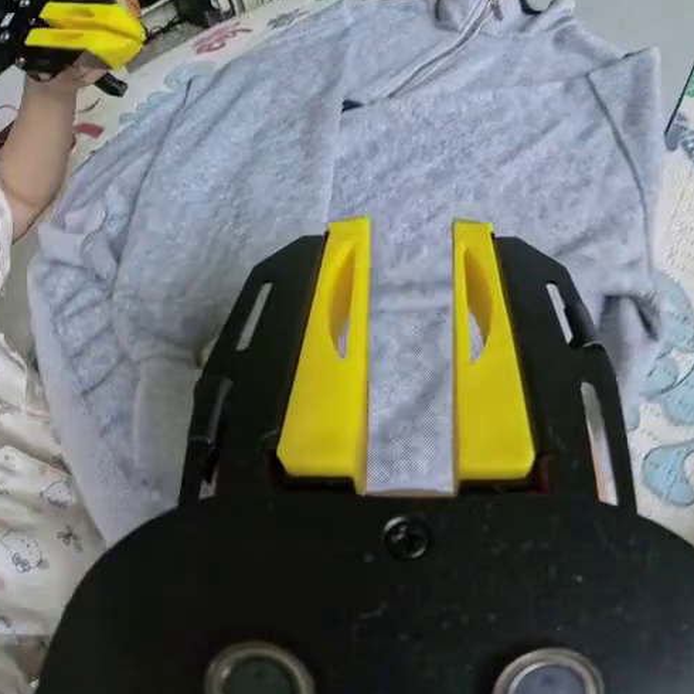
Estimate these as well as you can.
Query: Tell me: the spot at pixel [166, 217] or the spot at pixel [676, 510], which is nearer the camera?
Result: spot at pixel [676, 510]
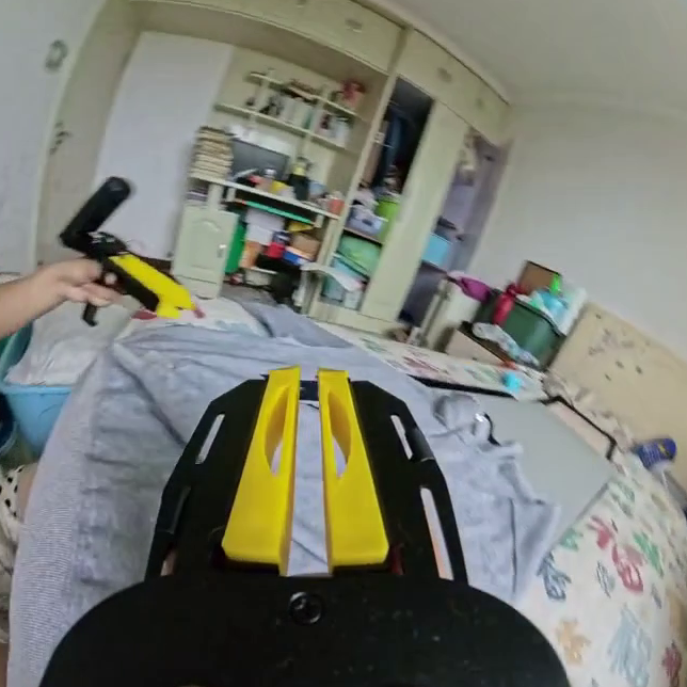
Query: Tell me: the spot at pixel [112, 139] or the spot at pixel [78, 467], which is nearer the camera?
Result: spot at pixel [78, 467]
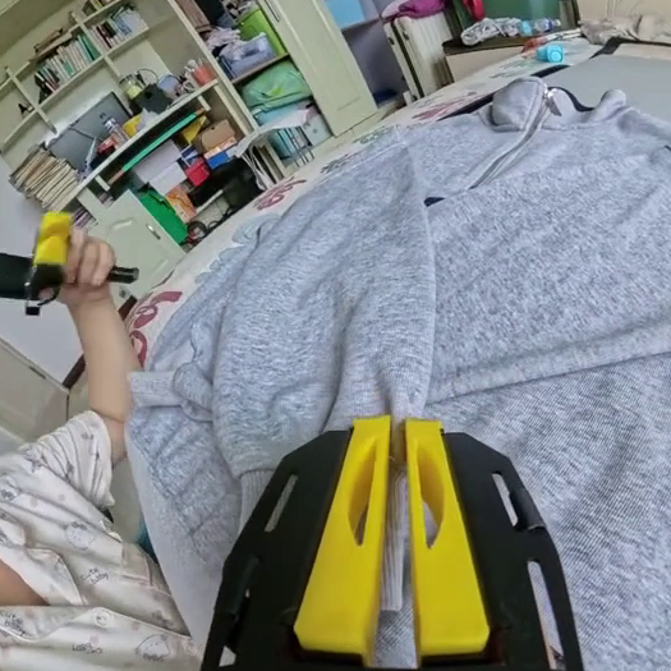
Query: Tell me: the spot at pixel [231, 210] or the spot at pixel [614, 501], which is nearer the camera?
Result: spot at pixel [614, 501]
